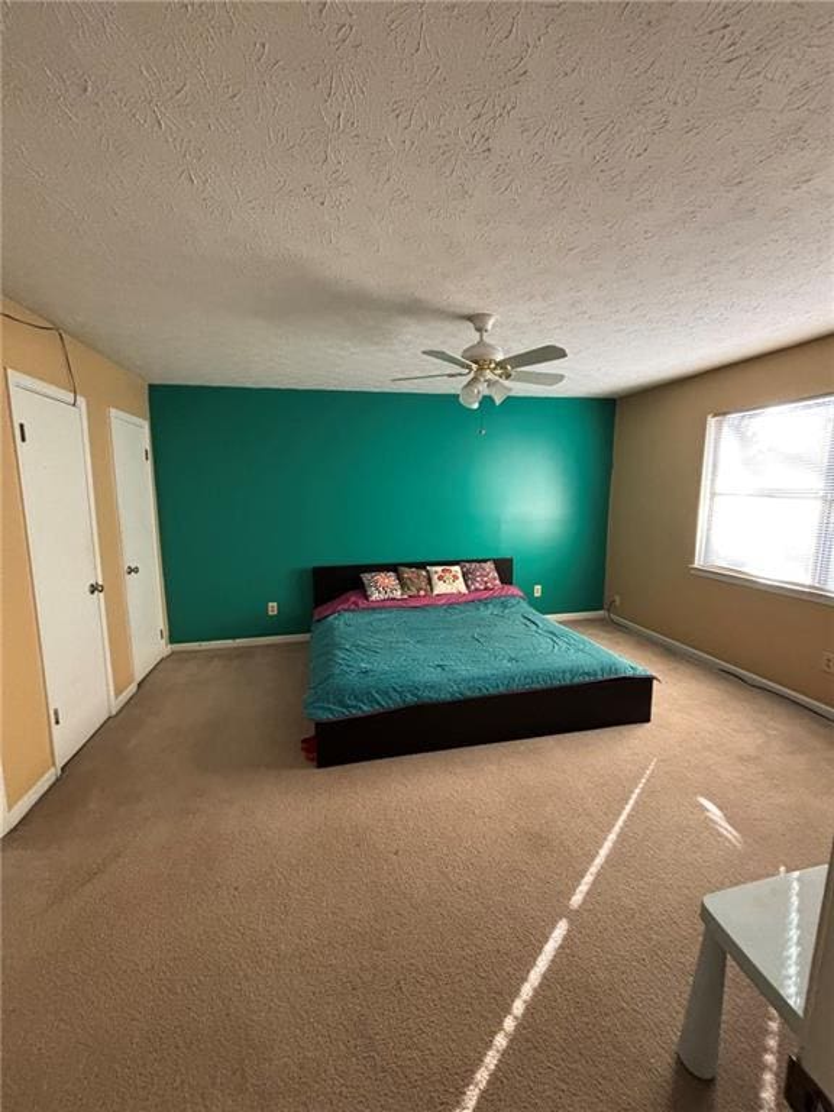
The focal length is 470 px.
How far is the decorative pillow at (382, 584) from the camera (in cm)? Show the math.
Opposite edges: (363, 586), (401, 586)
Actual span ≈ 35.4 cm
Span in pixels = 401 − 363 = 38 px
Depth = focal length × actual span / span in pixels = 470 × 35.4 / 38 = 437.8 cm
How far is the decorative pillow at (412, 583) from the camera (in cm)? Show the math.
Opposite edges: (399, 581), (430, 581)
Actual span ≈ 28.9 cm
Span in pixels = 430 − 399 = 31 px
Depth = focal length × actual span / span in pixels = 470 × 28.9 / 31 = 438.2 cm
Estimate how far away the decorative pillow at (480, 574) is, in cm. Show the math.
Opposite edges: (462, 576), (499, 576)
Actual span ≈ 36.2 cm
Span in pixels = 499 − 462 = 37 px
Depth = focal length × actual span / span in pixels = 470 × 36.2 / 37 = 459.8 cm
